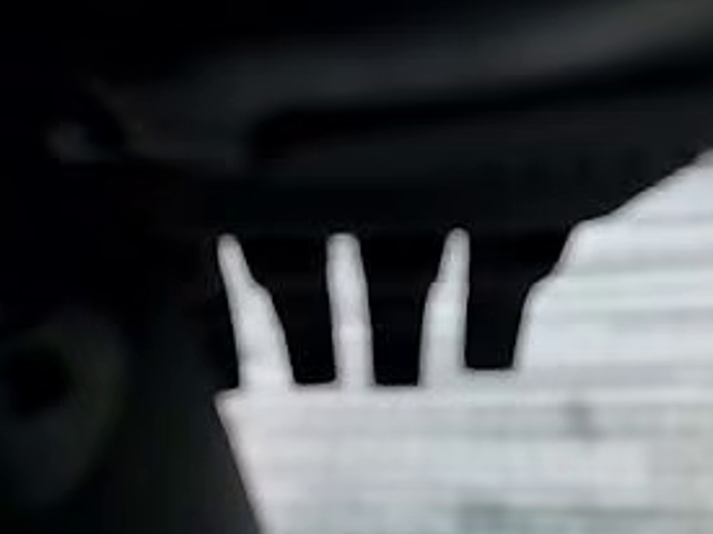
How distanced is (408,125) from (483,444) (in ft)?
1.88

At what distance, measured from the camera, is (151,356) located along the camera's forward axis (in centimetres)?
8.1

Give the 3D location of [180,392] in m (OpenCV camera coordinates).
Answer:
(-0.019, 0.014, 0.085)

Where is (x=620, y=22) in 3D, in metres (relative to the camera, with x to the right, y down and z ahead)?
(0.018, -0.017, 0.057)

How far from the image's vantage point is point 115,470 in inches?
3.07

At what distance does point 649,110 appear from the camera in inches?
2.46

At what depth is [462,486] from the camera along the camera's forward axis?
1.943ft

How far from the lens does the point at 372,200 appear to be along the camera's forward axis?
0.07 m

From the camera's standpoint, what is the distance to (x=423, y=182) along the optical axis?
0.227ft

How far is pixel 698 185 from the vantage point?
700mm

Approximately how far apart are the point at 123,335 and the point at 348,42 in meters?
0.04

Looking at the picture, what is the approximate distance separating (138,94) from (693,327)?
2.094 feet

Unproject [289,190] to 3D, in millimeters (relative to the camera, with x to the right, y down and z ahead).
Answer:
(-6, -6, 70)

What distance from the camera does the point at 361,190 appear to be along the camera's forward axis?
70mm

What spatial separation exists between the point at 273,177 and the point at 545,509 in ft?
1.82

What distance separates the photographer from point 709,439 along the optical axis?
1.873ft

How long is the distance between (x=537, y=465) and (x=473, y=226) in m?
0.55

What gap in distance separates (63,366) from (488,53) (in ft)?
0.15
